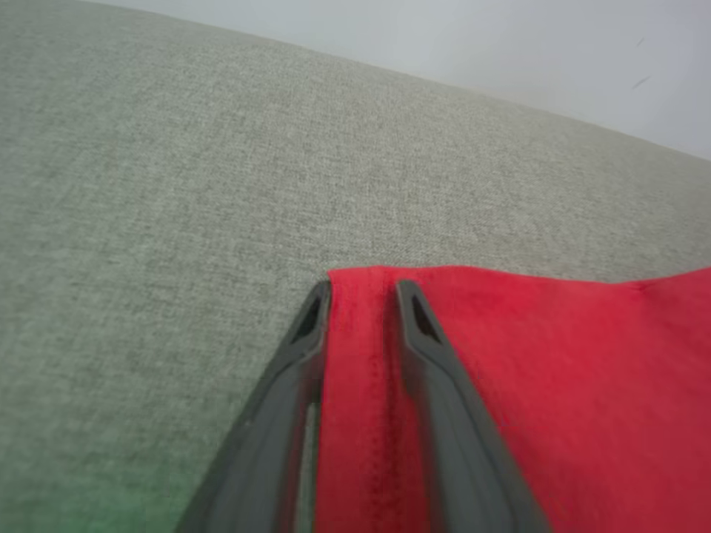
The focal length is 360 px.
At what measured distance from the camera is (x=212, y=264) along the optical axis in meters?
0.092

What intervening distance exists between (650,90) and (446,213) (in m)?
0.418

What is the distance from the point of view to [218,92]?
140mm

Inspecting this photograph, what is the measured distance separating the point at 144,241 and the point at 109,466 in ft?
0.171

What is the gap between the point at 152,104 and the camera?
126 mm

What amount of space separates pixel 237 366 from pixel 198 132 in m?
0.084

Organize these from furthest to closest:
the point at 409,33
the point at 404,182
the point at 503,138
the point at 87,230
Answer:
the point at 409,33 > the point at 503,138 > the point at 404,182 > the point at 87,230

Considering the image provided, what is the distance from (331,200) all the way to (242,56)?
0.332ft

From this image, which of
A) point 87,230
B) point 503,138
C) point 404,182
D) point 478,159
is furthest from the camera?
point 503,138

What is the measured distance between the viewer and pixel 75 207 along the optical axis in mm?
93

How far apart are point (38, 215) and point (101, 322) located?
0.121 ft

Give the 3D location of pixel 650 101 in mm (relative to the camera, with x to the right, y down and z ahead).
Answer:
(326, -183, 388)

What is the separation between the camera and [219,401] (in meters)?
0.073

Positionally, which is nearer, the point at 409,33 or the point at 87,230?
the point at 87,230

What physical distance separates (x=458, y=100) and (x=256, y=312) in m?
0.175

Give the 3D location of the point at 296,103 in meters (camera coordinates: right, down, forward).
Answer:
(-0.024, -0.066, 0.148)

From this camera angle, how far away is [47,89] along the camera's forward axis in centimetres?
11.8

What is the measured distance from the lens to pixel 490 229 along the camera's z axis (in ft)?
0.424

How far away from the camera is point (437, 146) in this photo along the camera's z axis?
15.6cm

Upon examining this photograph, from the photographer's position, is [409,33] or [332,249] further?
[409,33]

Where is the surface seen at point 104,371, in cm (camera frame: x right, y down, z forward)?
(-5.1, 2.2, 7.1)

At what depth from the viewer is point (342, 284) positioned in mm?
100
